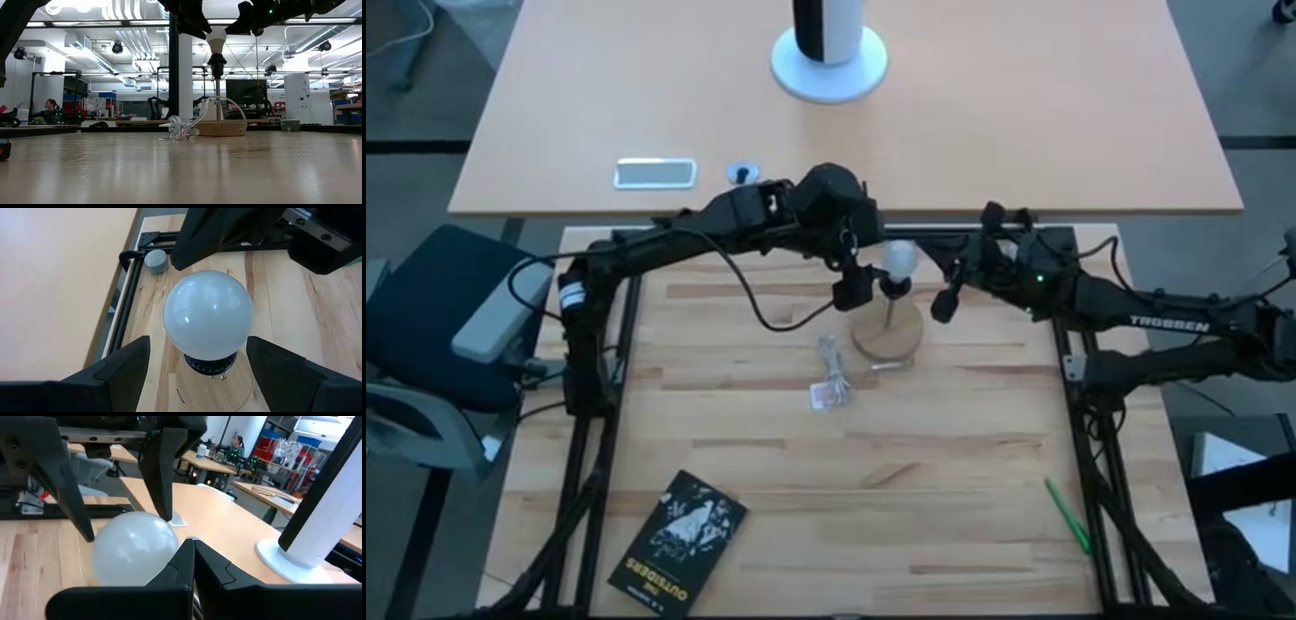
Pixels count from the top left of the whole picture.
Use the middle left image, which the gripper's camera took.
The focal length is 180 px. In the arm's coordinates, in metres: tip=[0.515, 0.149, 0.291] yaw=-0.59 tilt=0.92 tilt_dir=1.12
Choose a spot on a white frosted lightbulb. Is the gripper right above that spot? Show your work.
White frosted lightbulb: pixel (208, 315)
Where the gripper would land: (199, 343)
Error right in the image ≈ 0.007 m
Error up in the image ≈ 0.012 m
Image right, in the arm's axes = (cos(yaw), sin(yaw)) = (cos(-0.59), sin(-0.59)) = (0.831, -0.556)
Image up, in the arm's axes = (-sin(yaw), cos(yaw)) = (0.556, 0.831)
Move = error right × image right + error up × image up = 0.007 × (0.831, -0.556) + 0.012 × (0.556, 0.831) = (0.012, 0.006) m
Target = tip + move = (0.515, 0.149) + (0.012, 0.006) = (0.527, 0.155) m
Length of the move = √(0.012² + 0.006²) = 0.013 m
Lined up (within 0.02 m)? 0.013 < 0.02, so yes
